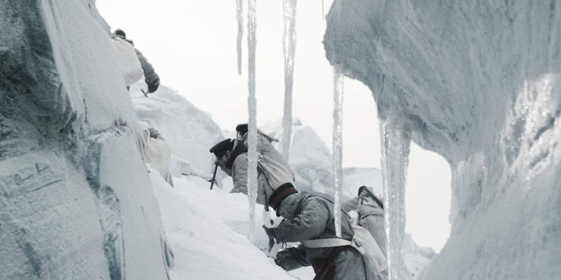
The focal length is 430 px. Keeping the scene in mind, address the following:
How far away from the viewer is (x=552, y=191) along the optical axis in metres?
0.76

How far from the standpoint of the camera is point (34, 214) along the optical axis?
957 mm

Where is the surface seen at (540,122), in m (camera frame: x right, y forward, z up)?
(0.48, 0.84, 0.03)

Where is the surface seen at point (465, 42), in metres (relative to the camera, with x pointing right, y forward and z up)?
(0.51, 1.25, 0.27)

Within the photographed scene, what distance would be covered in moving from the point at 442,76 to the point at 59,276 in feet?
4.13

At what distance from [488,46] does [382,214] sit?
4.51 meters

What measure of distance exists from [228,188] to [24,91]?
12.2 meters

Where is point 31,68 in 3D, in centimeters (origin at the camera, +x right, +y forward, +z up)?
(-58, 97, 17)

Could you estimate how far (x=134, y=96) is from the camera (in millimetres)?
14161

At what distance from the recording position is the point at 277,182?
458 cm

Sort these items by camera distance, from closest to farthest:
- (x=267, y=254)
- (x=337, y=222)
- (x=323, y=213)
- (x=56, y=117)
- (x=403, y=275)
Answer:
(x=56, y=117) → (x=403, y=275) → (x=337, y=222) → (x=323, y=213) → (x=267, y=254)

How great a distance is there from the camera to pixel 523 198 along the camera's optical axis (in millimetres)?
840

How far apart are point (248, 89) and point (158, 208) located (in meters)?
1.21

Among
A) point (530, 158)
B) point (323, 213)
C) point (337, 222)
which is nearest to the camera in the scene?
point (530, 158)

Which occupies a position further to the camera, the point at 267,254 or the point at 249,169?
the point at 267,254

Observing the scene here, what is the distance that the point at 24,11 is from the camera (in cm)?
97

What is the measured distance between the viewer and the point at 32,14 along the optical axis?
3.21 feet

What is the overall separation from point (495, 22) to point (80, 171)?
1144mm

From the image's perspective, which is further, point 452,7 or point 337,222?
point 337,222

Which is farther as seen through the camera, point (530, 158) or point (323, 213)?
point (323, 213)

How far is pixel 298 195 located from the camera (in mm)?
4250

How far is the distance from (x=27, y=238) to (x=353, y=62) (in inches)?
58.0

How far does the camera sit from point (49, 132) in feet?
3.46
